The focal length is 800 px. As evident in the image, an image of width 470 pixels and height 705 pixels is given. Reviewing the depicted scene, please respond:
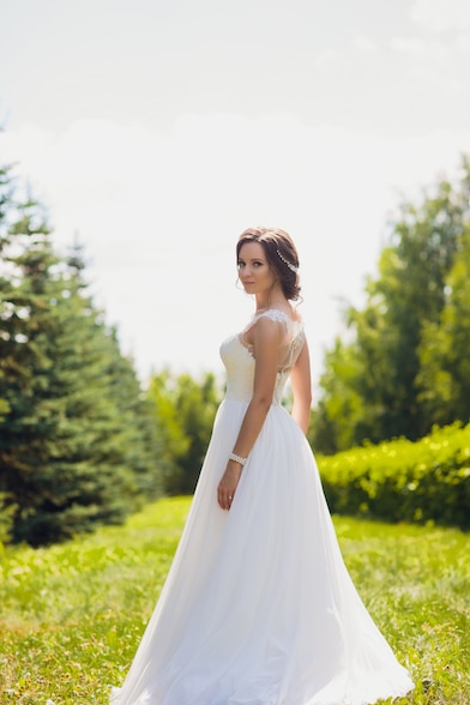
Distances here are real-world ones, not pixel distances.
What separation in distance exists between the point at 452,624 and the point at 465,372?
24.4m

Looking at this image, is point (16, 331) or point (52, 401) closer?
point (16, 331)

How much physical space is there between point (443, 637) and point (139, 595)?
10.9ft

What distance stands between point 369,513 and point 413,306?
1938 cm

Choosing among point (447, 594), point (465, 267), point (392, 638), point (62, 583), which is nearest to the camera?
point (392, 638)

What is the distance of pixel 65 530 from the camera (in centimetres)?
1586

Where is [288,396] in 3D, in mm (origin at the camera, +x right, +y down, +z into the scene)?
(3827, 3141, 57212)

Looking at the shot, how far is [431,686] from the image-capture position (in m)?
4.56

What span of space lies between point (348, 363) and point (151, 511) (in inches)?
662

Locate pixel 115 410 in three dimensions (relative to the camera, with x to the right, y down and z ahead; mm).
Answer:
(-2921, 1424, 19496)

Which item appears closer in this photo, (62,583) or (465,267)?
(62,583)

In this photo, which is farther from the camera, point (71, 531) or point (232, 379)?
point (71, 531)

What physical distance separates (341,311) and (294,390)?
1317 inches

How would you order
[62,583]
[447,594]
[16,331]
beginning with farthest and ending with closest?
[16,331]
[62,583]
[447,594]

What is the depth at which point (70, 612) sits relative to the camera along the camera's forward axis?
7.48 metres

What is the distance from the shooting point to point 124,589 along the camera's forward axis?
8.15 m

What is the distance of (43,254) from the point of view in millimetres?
13023

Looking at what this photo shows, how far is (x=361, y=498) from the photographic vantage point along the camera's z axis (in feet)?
54.8

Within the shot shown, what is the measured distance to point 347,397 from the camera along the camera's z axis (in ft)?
130

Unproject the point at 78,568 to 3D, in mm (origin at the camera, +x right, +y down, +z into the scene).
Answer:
(-1942, 2686, 9854)

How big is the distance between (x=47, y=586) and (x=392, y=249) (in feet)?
96.6

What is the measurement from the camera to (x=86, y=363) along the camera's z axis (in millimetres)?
17539

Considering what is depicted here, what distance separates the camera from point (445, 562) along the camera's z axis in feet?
28.8
